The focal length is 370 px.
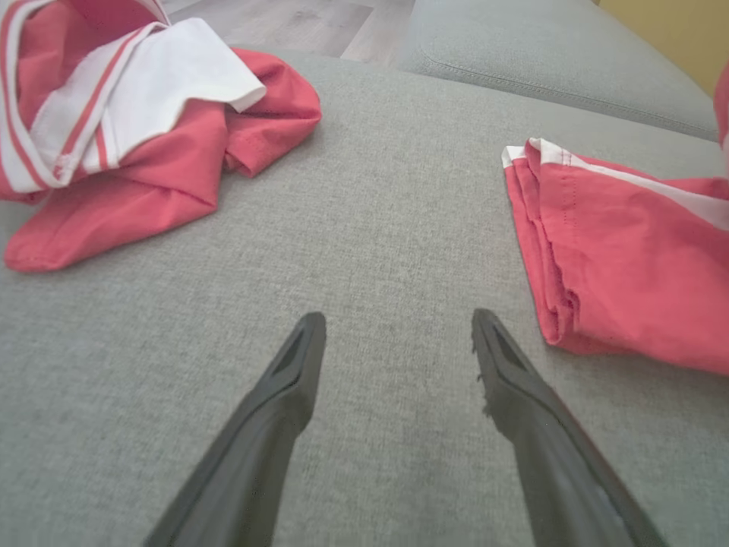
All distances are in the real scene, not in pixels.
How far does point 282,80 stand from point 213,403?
0.188 m

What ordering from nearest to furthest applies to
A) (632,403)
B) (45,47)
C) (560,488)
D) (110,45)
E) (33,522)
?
(560,488)
(33,522)
(632,403)
(45,47)
(110,45)

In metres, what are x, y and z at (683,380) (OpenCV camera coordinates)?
(0.143, 0.048, 0.149)

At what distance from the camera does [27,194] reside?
17.3 cm

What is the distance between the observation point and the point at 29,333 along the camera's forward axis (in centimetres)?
15.1

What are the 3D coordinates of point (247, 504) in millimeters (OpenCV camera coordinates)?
(-19, 37, 59)

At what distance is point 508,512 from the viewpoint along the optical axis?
0.391ft

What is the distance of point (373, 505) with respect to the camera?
0.391 feet

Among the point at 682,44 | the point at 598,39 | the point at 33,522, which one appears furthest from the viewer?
the point at 682,44

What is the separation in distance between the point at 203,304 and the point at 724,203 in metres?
0.260

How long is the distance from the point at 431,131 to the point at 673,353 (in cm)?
20.8

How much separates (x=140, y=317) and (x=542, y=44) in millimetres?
671

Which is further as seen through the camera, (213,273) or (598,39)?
(598,39)

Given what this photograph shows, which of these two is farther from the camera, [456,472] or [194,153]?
[194,153]

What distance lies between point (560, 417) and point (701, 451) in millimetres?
127

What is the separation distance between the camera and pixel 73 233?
0.572 ft

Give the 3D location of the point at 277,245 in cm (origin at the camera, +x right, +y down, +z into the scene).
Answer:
(-4.1, -1.4, 18.4)

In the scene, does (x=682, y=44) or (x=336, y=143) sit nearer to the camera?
(x=336, y=143)

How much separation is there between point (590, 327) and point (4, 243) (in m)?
0.263

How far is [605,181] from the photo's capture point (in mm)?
186

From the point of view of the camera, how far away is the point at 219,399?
13.8 centimetres

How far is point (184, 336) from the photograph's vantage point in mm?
152

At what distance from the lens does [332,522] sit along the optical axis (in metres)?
0.116
